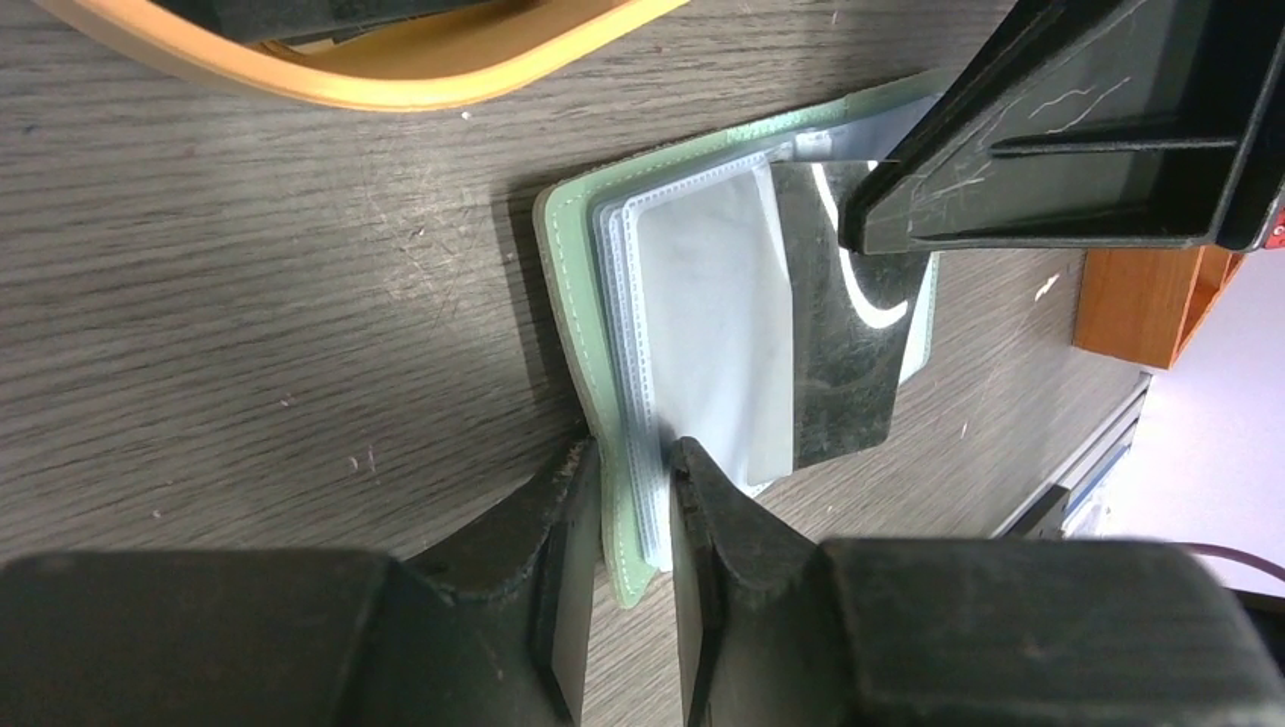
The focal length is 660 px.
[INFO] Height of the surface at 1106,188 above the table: 6.0 cm
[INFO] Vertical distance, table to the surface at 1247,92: 8.0 cm
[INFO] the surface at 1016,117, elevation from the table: 4.5 cm
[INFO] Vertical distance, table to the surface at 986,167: 4.2 cm
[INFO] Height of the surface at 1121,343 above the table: 2.5 cm
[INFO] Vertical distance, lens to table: 11.0 cm
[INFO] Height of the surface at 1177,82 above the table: 6.7 cm
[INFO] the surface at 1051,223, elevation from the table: 5.2 cm
